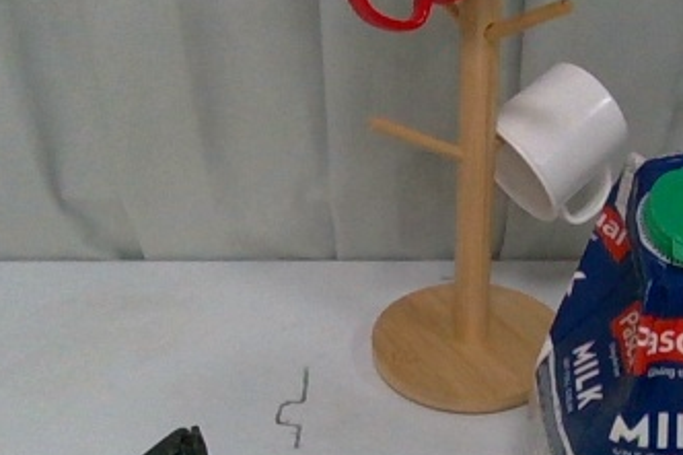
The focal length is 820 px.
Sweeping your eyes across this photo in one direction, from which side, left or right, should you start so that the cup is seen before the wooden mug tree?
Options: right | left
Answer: right
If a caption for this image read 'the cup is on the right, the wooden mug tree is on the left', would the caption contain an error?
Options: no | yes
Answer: no
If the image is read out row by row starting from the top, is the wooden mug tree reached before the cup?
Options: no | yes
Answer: no
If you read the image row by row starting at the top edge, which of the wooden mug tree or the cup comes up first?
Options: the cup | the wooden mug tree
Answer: the cup
